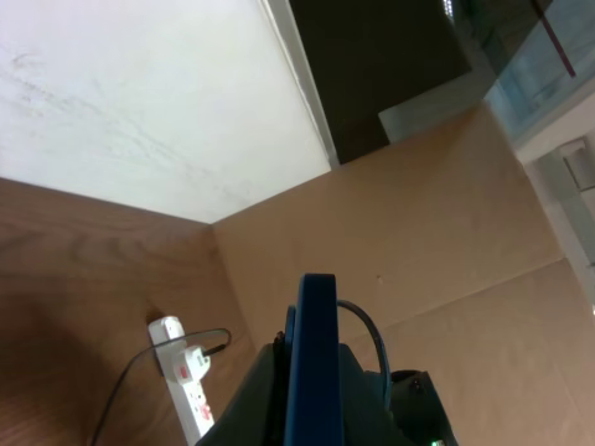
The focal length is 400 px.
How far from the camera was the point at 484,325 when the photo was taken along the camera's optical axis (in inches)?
35.48

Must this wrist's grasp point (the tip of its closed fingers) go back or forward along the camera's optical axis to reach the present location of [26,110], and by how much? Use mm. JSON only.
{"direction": "forward", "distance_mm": 281}

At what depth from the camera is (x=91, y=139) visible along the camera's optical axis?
1.527 feet

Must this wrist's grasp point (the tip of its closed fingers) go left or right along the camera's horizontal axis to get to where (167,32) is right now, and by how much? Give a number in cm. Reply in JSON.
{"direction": "left", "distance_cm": 11.2}

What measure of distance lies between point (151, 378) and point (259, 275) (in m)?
0.473

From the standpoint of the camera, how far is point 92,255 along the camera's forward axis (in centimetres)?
57.2

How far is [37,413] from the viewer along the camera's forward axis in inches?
15.61

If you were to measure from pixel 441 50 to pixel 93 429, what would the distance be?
3.213 ft

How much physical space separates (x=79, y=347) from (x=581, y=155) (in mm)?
3329

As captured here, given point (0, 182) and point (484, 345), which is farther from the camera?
point (484, 345)

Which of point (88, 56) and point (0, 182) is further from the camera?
point (0, 182)

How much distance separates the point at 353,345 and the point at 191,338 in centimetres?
40.8

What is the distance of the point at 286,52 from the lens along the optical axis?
17.64 inches

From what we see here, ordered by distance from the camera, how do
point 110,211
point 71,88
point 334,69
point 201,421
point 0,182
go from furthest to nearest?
point 334,69 → point 110,211 → point 201,421 → point 0,182 → point 71,88

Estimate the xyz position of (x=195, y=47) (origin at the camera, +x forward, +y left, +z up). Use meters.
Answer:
(0.374, 0.094, 0.163)

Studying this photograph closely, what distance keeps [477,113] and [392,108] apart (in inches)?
8.11

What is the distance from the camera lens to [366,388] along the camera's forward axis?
7.1 cm

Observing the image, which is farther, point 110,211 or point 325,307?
point 110,211

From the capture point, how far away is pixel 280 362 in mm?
85

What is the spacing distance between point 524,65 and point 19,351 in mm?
3561

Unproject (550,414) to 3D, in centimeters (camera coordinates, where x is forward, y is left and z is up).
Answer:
(84.8, -55.0, -41.5)

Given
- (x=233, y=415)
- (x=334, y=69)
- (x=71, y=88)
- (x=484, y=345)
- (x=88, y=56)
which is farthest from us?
(x=484, y=345)

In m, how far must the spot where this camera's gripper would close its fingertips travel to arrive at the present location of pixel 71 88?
0.380

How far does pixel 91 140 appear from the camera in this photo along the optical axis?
0.465 meters

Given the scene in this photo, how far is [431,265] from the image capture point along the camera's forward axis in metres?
0.940

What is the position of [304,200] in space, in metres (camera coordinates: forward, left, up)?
(1.028, -0.018, 0.058)

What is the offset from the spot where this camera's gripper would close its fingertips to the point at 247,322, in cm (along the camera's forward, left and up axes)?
(94.0, 12.9, -22.1)
